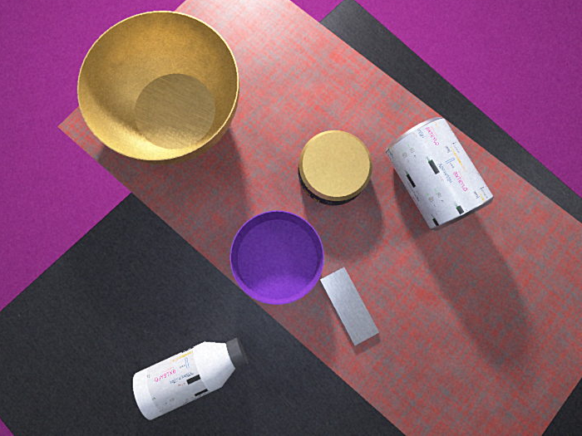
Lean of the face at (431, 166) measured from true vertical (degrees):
63
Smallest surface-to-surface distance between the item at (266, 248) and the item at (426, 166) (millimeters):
117
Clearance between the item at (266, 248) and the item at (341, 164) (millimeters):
33
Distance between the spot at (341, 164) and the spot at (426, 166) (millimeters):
93
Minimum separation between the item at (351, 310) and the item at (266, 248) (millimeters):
8
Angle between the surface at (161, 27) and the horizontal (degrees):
77
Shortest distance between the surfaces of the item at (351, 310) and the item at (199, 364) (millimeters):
112
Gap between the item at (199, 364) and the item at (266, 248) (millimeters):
47
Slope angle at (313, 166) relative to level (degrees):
0
